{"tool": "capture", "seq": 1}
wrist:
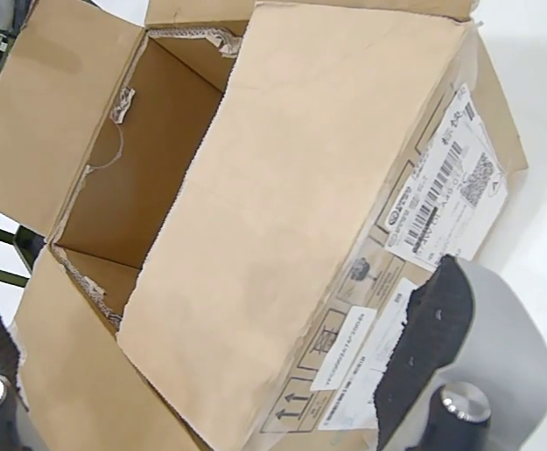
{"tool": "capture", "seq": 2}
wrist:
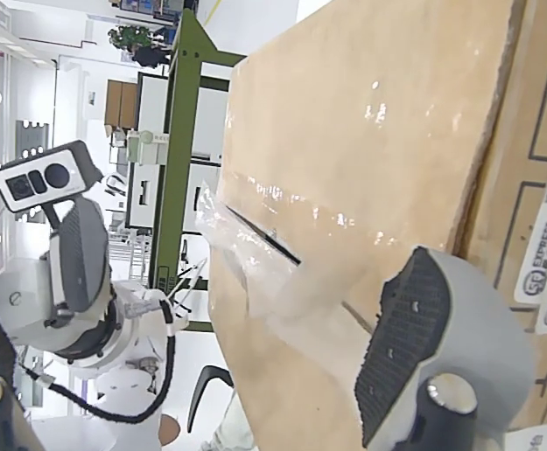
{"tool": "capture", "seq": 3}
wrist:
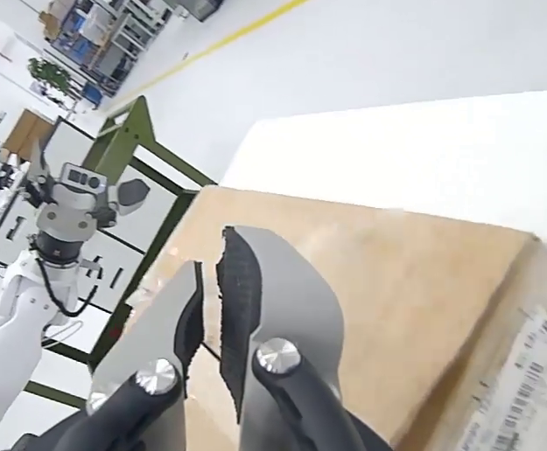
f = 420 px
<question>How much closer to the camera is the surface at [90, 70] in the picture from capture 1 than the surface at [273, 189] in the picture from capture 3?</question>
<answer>244 mm.</answer>
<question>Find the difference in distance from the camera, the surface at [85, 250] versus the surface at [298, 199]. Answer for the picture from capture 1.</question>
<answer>198 mm.</answer>
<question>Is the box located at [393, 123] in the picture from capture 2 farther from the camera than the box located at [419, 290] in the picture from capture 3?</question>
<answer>No.</answer>
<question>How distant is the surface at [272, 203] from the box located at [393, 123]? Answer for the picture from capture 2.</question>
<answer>119 mm.</answer>
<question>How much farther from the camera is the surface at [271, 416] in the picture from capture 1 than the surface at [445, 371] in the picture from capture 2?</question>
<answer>118 mm.</answer>
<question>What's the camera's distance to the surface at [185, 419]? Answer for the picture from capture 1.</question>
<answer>209 mm.</answer>
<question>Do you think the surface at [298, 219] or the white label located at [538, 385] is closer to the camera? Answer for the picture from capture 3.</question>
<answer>The white label located at [538, 385].</answer>
